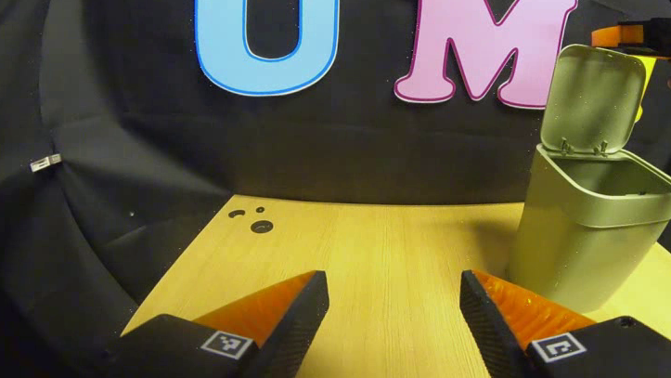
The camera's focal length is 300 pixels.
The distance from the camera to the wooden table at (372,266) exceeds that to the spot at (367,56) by ten centimetres.
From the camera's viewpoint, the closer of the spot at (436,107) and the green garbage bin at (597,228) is the green garbage bin at (597,228).
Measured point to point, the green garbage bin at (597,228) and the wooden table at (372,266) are thirty-nine centimetres apart.
